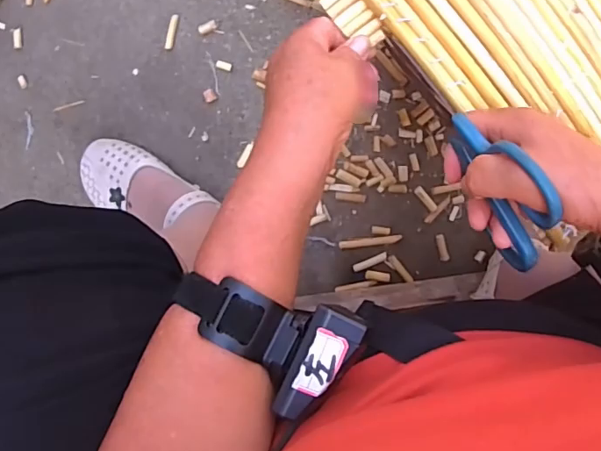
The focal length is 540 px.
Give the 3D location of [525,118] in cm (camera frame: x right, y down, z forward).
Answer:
(13.0, -6.2, 29.0)

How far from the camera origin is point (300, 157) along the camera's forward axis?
11.54 inches

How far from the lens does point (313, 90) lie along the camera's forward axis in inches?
11.66

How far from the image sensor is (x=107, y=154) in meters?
0.58

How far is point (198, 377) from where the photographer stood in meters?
0.27

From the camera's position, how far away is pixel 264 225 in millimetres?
289

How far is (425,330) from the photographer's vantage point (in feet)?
1.10

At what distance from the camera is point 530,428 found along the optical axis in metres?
0.21

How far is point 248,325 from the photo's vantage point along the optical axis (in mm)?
280

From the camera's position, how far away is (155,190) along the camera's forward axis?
0.57 m
